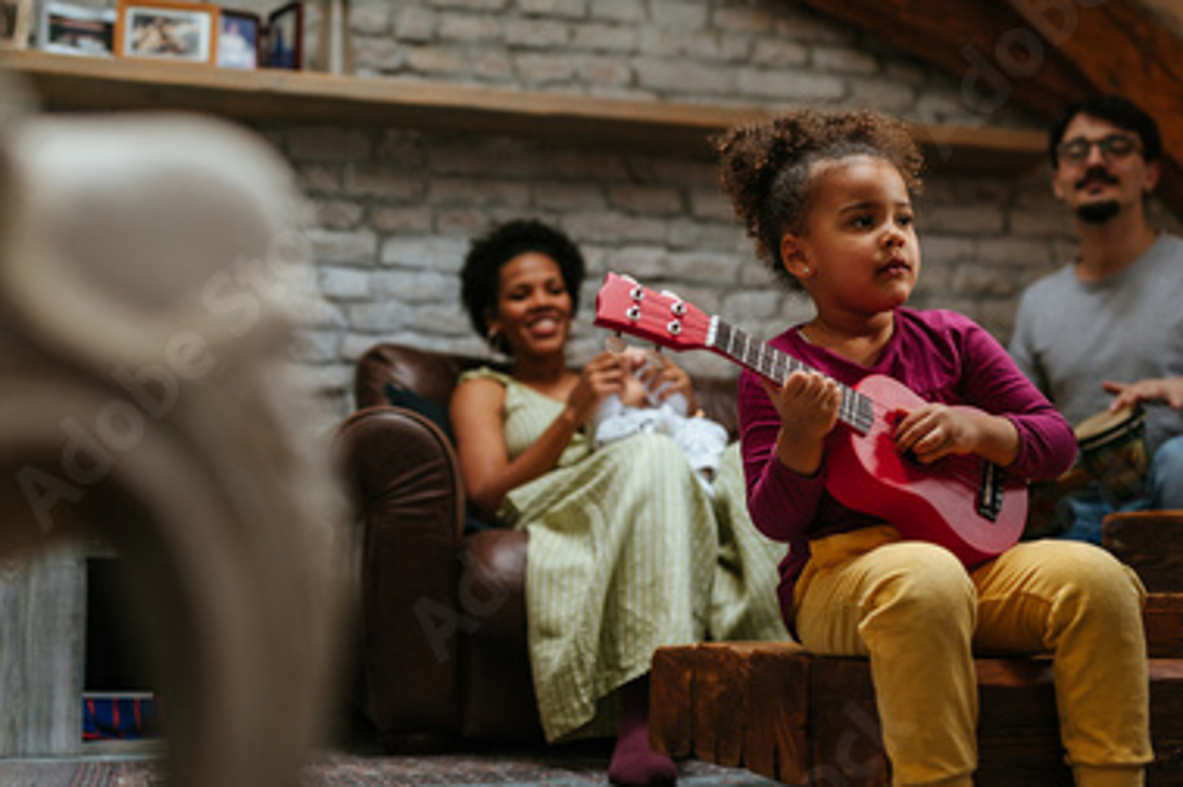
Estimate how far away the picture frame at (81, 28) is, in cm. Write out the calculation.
Edges: (39, 25), (113, 34)
Real size ≈ 20.9 cm
Apparent size = √((113 - 39)² + (34 - 25)²) = 75 px
Focal length ≈ 1280 px
Distance from the camera = focal length · real size / apparent size = 1280 · 20.9 / 75 = 356.7 cm
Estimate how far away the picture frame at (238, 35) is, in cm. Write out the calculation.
Edges: (238, 9), (238, 69)
Real size ≈ 16.9 cm
Apparent size = 69 - 9 = 60 px
Distance from the camera = focal length · real size / apparent size = 1280 · 16.9 / 60 = 360.5 cm
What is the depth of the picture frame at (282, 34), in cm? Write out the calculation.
Edges: (291, 0), (287, 69)
Real size ≈ 20.1 cm
Apparent size = √((291 - 287)² + (69 - 0)²) = 69 px
Distance from the camera = focal length · real size / apparent size = 1280 · 20.1 / 69 = 372.9 cm
